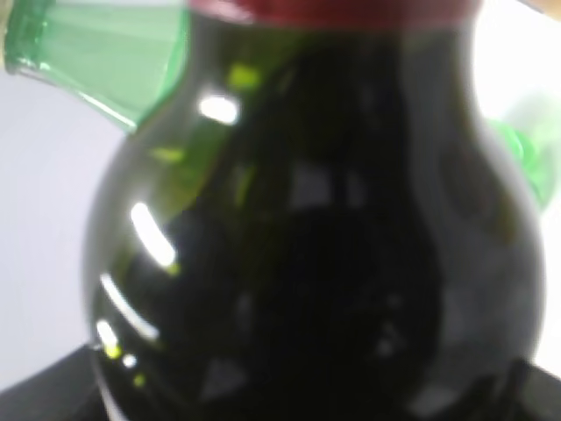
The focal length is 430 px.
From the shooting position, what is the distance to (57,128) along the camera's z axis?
0.38m

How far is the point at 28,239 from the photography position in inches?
16.13

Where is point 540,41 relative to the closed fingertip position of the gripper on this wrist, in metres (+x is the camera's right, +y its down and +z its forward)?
(0.130, -0.112, 0.103)

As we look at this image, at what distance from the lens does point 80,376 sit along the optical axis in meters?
0.07

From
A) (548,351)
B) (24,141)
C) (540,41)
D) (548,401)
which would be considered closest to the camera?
(548,401)

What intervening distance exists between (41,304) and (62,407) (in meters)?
0.42

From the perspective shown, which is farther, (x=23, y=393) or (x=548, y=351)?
(x=548, y=351)

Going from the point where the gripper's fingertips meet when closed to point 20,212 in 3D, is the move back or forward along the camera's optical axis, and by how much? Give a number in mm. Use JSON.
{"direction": "forward", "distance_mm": 283}

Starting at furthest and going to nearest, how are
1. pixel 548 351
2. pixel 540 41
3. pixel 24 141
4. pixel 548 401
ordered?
pixel 24 141 → pixel 540 41 → pixel 548 351 → pixel 548 401

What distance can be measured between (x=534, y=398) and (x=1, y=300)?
0.48 metres

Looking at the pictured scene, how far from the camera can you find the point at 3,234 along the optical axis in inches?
16.03

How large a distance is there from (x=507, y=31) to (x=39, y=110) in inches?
14.15

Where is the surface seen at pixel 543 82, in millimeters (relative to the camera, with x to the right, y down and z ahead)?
(128, -56, 214)

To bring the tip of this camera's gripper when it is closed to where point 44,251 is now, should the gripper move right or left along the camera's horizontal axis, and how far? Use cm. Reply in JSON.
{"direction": "left", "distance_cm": 22.9}

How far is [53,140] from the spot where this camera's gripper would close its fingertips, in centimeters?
34.5

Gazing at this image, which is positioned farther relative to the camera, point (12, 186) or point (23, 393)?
point (12, 186)

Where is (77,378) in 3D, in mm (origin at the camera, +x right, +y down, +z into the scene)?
(-34, 30, 72)

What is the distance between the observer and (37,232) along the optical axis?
16.09 inches

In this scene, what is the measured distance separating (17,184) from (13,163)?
0.065 feet

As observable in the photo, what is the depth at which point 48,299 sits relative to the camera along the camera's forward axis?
422mm

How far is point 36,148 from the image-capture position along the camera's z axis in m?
0.38

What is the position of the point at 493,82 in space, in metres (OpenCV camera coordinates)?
(0.117, -0.064, 0.243)

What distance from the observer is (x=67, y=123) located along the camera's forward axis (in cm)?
38.1

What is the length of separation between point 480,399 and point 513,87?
0.20m

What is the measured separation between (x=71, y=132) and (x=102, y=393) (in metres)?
0.36

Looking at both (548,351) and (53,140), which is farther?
(53,140)

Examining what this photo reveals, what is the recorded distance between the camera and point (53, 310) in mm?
425
